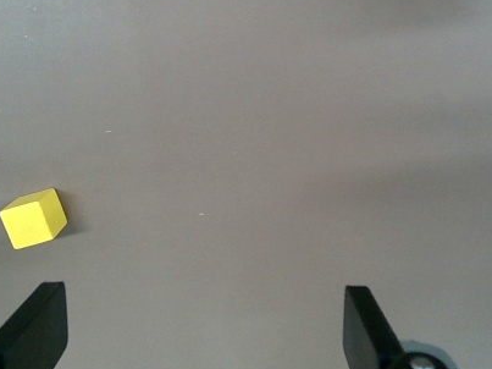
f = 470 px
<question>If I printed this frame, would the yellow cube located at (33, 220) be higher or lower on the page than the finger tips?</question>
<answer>higher</answer>
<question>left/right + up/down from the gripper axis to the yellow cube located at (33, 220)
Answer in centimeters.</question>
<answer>22.2 cm left, 9.1 cm down</answer>
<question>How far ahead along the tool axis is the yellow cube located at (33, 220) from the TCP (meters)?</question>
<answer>0.365 m</answer>
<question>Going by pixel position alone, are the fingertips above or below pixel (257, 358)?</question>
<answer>above</answer>
